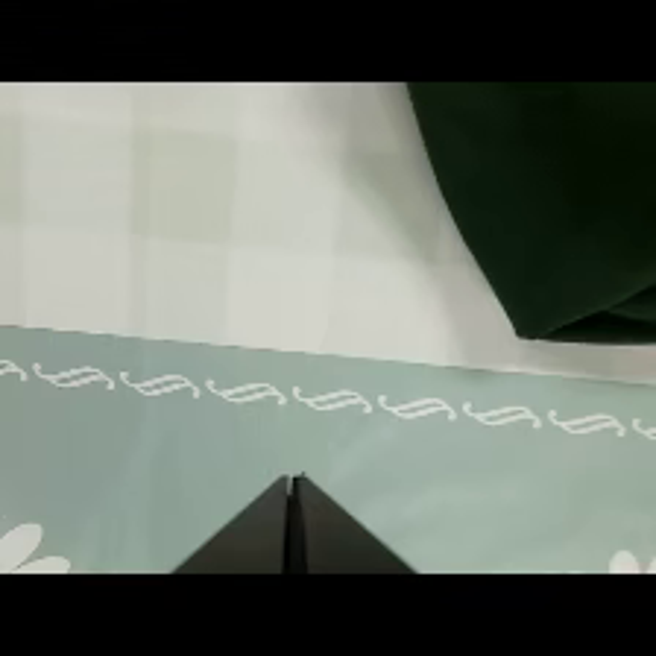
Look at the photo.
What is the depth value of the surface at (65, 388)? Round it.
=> 11 inches.
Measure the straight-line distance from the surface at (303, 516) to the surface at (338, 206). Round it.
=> 6 inches.
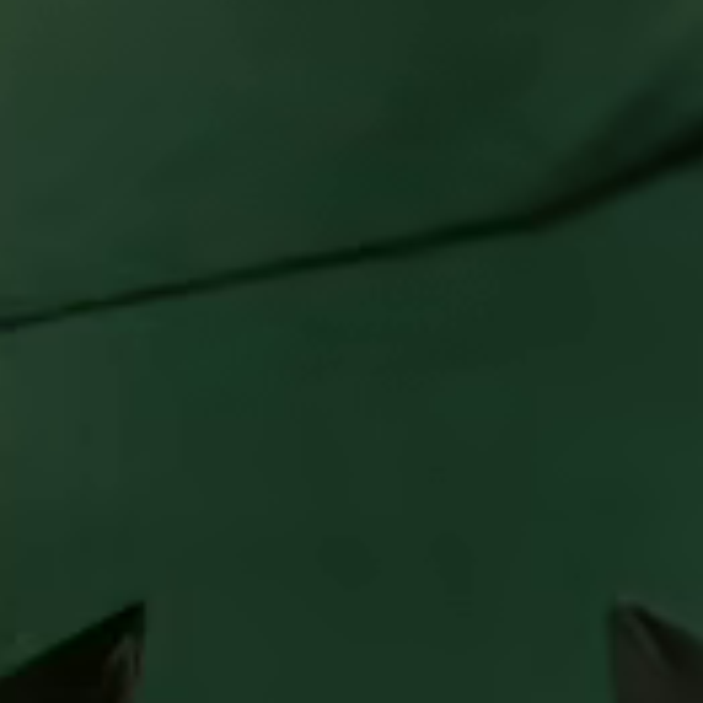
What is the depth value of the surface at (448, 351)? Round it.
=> 12 inches.
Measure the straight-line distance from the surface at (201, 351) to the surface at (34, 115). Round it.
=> 4 inches.
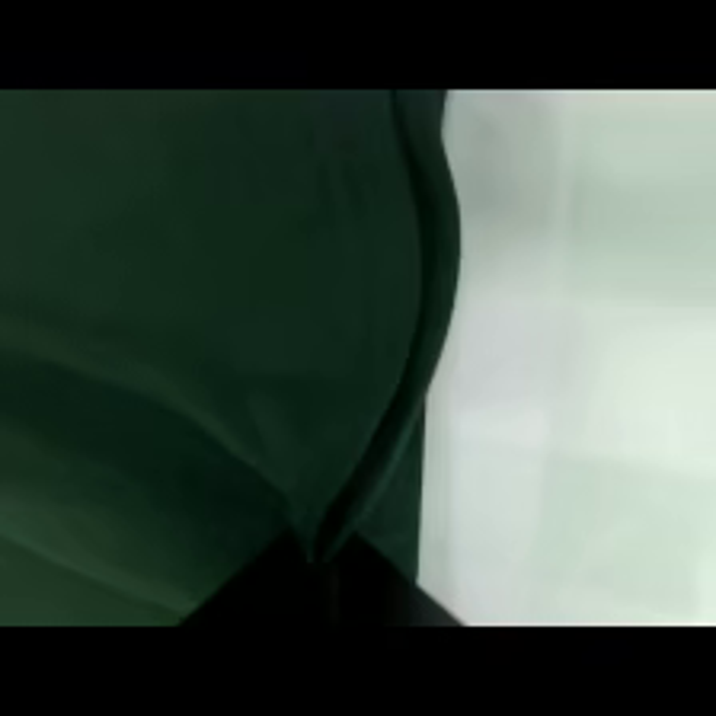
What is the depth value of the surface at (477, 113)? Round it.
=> 6 inches.
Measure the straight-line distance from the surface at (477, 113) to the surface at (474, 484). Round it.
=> 4 inches.
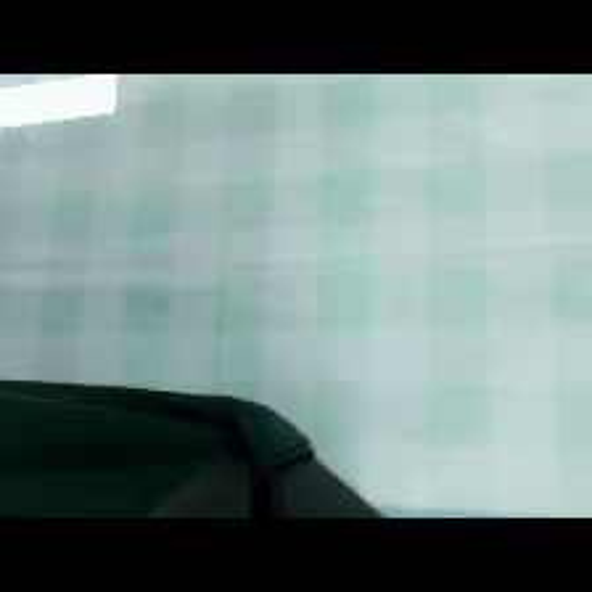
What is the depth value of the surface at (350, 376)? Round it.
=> 16 inches.
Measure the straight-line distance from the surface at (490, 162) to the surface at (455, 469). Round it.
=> 8 inches.
